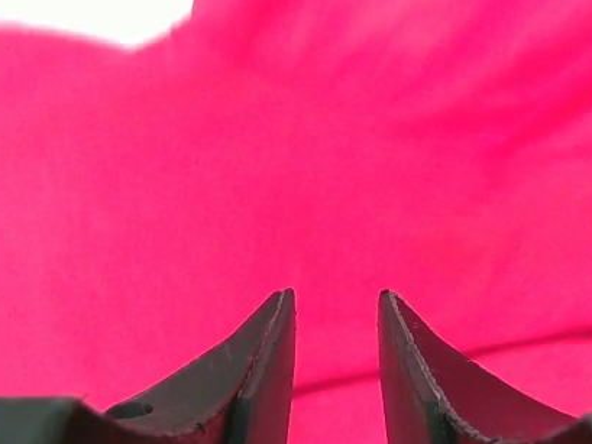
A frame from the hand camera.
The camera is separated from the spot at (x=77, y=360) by 9 inches.
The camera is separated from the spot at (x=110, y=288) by 9 inches.
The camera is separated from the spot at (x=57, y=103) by 8 inches.
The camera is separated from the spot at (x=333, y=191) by 8 inches.
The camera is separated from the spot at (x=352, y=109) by 8 inches.
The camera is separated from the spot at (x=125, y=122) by 8 inches.
